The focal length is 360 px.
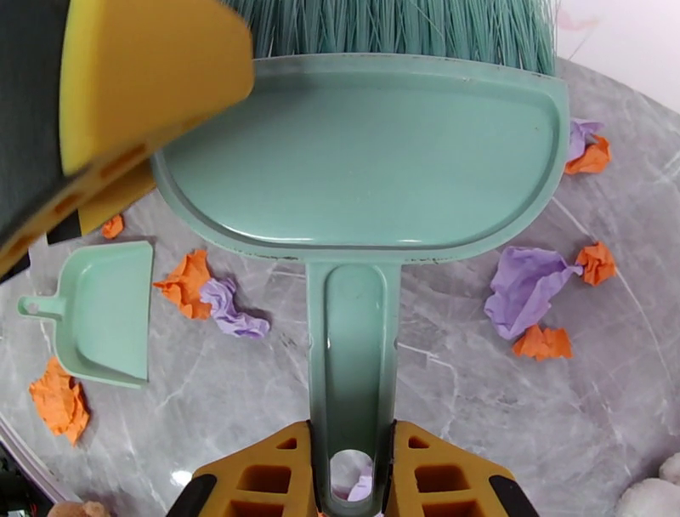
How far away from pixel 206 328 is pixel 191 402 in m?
0.069

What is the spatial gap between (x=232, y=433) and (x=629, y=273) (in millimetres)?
399

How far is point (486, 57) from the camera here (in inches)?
3.06

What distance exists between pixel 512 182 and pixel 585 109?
39.7cm

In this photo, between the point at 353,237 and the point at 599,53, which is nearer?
the point at 353,237

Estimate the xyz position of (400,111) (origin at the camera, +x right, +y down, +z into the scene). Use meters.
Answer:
(0.012, -0.033, 0.076)

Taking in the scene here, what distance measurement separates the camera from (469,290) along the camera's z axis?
11.18 inches

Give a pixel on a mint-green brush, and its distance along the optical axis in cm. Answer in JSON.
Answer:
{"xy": [387, 27], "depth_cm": 7.6}

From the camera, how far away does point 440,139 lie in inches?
3.05

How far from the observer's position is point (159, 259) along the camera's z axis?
32.1cm

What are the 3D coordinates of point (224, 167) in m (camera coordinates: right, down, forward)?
(-0.029, -0.021, 0.078)

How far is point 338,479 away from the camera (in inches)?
9.60

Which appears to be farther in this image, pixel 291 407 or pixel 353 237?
pixel 291 407

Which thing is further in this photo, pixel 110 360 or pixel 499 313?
pixel 110 360

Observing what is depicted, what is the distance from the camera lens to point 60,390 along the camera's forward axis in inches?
10.56

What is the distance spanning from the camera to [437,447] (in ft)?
0.245

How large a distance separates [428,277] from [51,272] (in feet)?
1.494

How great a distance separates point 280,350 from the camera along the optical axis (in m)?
0.283
